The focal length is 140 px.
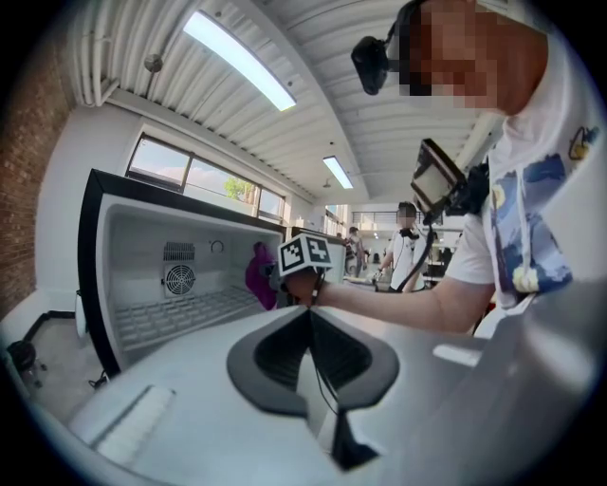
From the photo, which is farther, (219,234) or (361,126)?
(361,126)

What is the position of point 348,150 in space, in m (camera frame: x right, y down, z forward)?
(0.613, -1.270, 1.836)

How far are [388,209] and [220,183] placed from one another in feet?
13.954

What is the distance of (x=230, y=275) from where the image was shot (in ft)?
1.380

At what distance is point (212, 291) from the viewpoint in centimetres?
36.5

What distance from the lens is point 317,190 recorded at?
4.038 meters

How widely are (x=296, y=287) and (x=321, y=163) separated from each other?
2887mm

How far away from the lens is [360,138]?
69.70 inches

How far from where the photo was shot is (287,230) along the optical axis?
1.181 feet

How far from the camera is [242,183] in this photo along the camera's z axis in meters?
2.830

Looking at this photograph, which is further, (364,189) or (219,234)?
(364,189)

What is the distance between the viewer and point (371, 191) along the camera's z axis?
11.627 feet

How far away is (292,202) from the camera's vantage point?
379.3 centimetres

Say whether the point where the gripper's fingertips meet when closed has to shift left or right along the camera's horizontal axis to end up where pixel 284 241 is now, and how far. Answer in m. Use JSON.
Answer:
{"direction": "left", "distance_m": 0.066}

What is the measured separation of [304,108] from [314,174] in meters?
1.759

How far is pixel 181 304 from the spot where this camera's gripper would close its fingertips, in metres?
0.347

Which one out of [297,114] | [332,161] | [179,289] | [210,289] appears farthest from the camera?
[332,161]

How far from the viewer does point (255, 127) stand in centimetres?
172.7

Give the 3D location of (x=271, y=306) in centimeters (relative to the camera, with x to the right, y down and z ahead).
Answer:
(-8.7, 17.3, 33.7)

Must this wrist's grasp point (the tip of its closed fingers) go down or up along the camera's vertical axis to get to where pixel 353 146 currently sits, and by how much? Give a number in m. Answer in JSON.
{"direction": "up", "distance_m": 1.447}

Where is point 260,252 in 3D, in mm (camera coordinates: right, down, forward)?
(-120, 39, 364)

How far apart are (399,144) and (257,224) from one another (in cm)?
252.6

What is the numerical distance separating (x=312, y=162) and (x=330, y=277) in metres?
2.672

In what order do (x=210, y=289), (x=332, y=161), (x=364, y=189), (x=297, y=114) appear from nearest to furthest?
(x=210, y=289) < (x=297, y=114) < (x=332, y=161) < (x=364, y=189)

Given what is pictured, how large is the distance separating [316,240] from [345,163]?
2795 millimetres

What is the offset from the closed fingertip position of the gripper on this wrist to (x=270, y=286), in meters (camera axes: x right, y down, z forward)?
(-0.077, 0.041, 0.159)
